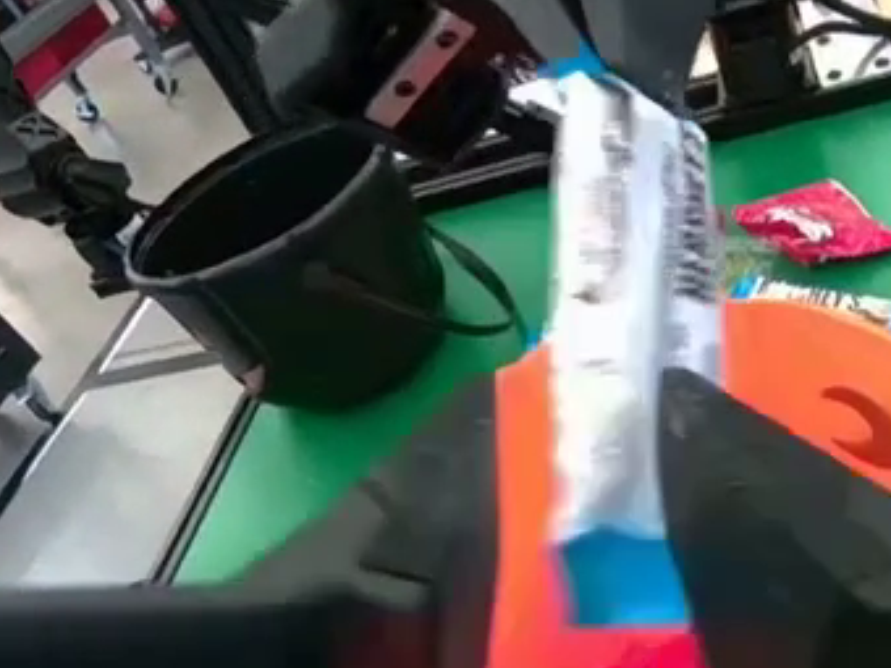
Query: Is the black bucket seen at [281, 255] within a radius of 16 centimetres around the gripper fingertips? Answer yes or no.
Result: no
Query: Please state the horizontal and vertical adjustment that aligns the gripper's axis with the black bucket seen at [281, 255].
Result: left: 12.0 centimetres, down: 9.0 centimetres
